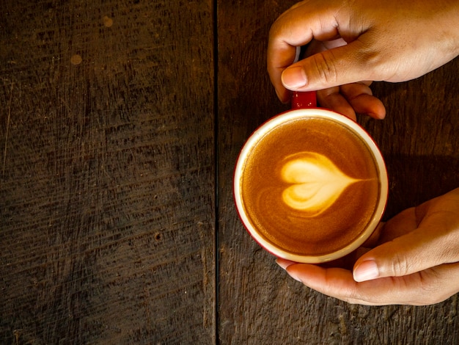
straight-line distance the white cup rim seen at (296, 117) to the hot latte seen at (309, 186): 45 mm
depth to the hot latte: 422 mm
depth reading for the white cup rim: 416 mm
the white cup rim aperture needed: 95 mm
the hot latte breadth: 87 mm
